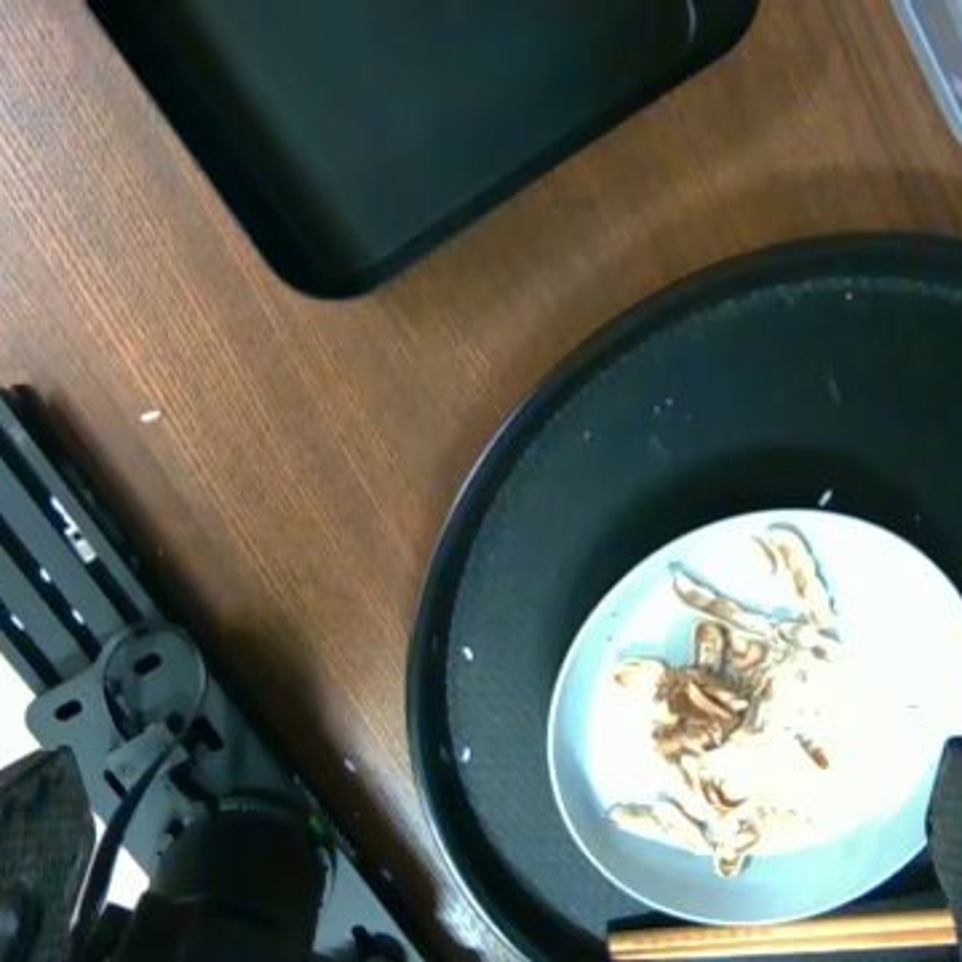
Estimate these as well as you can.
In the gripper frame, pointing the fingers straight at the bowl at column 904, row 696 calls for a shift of 0.169 metres right and 0.178 metres down.
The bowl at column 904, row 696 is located 0.336 metres from the end effector's fingertips.
